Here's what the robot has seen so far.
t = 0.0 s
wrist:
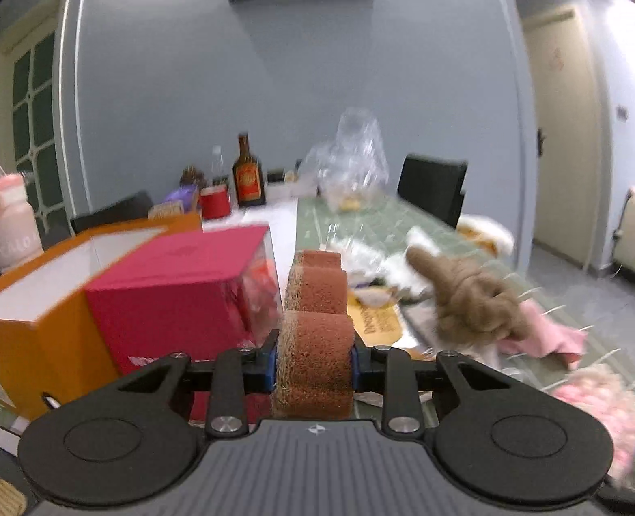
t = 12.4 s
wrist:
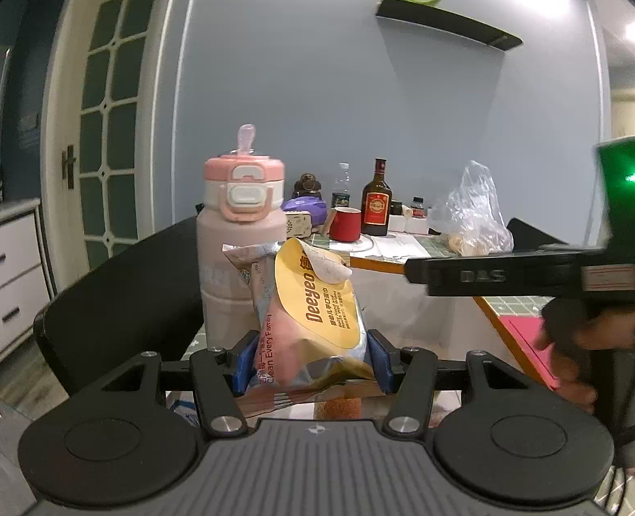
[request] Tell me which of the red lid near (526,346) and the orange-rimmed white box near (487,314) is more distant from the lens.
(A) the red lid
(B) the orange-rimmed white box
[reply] B
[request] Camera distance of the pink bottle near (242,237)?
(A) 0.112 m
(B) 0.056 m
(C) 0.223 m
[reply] C
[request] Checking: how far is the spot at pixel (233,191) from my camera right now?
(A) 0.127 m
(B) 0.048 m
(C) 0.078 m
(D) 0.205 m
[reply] D
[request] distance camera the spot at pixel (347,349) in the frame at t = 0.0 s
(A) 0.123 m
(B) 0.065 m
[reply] A
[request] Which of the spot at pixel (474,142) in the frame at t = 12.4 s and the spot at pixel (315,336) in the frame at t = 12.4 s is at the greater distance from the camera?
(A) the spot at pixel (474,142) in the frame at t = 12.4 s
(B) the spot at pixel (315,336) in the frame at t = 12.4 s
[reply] A
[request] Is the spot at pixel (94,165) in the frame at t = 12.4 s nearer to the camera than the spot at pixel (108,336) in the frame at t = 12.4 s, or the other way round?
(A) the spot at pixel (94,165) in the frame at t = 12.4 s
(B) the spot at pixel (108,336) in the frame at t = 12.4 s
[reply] B
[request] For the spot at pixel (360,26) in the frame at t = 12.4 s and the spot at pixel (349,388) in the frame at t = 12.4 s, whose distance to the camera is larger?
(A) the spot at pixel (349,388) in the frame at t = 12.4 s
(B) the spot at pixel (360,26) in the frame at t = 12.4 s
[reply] B
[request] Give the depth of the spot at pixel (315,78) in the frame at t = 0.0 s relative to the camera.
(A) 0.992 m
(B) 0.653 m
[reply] A
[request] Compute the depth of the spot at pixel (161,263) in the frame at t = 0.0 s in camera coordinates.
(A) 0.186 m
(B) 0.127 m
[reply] A
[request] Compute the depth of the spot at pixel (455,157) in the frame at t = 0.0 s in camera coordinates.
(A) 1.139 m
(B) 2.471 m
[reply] A
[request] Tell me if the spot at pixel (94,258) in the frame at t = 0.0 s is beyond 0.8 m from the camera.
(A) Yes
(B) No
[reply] B
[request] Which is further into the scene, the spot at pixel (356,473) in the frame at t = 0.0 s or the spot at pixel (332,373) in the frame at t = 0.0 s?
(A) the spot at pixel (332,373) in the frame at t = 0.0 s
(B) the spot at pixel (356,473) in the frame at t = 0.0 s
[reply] A
